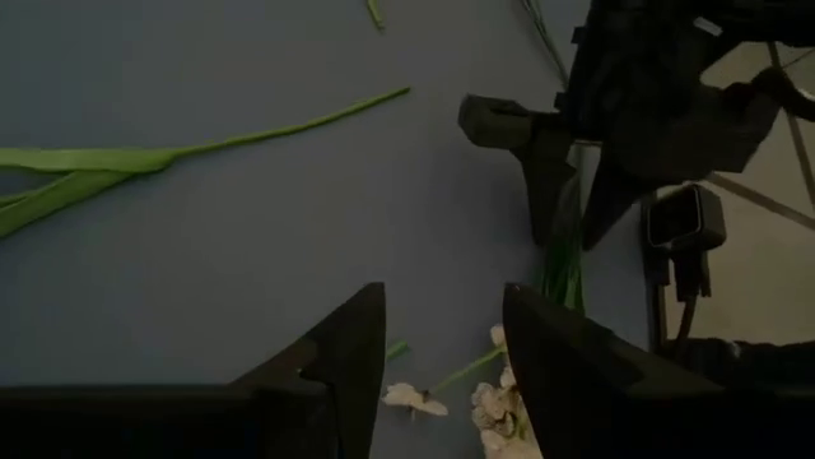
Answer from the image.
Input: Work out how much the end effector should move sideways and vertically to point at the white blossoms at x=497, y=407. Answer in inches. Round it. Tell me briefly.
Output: 2 in right and 5 in down should do it.
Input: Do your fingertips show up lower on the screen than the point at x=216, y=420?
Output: No.
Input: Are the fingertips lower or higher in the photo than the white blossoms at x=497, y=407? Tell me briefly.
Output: In the photo, the fingertips appear higher than the white blossoms at x=497, y=407.
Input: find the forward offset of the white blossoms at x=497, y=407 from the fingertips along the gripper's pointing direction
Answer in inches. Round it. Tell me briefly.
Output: I'd say 4 in.
